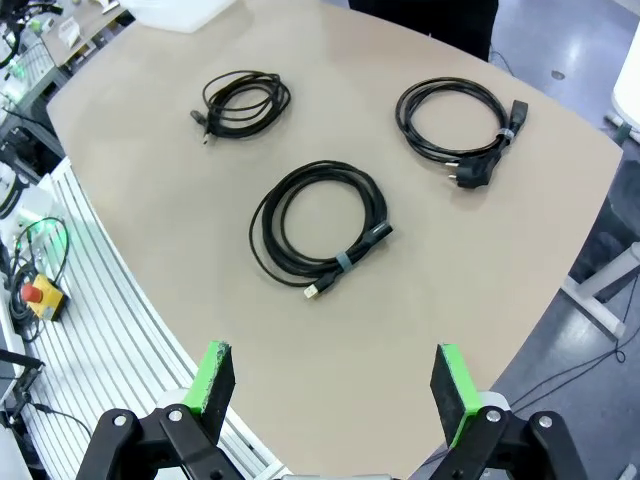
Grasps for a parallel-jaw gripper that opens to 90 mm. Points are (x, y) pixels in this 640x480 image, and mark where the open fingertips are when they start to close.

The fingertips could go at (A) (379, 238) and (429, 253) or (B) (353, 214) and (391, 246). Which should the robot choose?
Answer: B

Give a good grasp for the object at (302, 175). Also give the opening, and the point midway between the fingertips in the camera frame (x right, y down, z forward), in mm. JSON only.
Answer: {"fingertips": [[355, 203], [388, 188]], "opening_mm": 45, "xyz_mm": [61, -62, 429]}

